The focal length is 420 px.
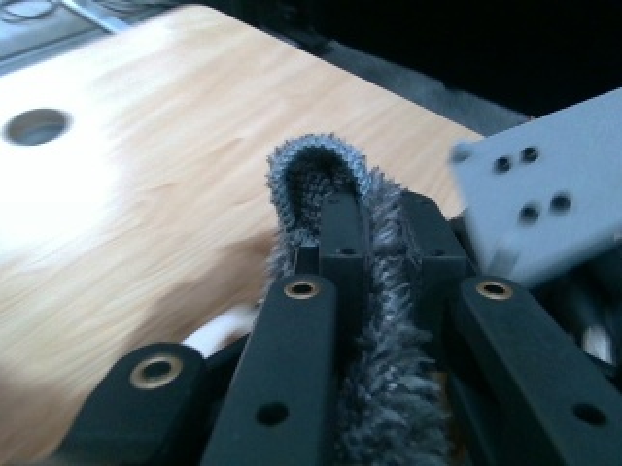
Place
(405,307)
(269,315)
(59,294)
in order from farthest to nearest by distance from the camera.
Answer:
(59,294), (405,307), (269,315)

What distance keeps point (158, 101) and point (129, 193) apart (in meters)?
0.115

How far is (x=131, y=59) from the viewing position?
437mm

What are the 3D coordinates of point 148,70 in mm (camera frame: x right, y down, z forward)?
(-157, -159, 426)

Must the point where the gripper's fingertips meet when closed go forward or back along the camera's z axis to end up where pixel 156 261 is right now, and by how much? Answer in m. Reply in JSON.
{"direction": "forward", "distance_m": 0.181}

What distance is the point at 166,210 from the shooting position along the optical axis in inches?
12.42

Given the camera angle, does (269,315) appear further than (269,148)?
No

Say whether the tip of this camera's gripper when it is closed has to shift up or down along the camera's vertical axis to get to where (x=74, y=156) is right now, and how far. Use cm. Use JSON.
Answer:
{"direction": "up", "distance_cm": 5.6}

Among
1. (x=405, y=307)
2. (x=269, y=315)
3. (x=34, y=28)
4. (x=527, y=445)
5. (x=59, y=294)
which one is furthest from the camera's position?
(x=34, y=28)

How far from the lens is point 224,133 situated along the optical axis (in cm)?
37.4

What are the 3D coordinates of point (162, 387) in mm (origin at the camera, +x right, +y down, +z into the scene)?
(-21, 22, 61)

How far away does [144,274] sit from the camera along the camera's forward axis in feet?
0.920

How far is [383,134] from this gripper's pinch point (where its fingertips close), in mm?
291

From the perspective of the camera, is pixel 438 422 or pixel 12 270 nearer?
pixel 438 422

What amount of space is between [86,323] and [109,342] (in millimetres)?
21

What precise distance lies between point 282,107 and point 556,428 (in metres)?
0.385

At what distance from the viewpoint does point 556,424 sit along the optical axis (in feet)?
0.153

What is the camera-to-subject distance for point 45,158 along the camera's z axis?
345 millimetres

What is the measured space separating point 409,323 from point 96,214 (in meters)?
0.282

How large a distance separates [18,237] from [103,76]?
19.3 cm

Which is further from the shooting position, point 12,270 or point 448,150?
point 448,150

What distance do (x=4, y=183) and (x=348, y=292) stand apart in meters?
0.336

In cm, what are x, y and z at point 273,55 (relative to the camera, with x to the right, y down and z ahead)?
(-3.9, -19.1, 45.7)

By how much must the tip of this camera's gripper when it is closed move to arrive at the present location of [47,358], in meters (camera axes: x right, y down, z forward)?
(-0.159, 0.074, 0.138)

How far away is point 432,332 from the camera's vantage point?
0.088 m

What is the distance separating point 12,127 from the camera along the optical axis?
0.366 meters

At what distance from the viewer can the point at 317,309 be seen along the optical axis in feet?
0.236
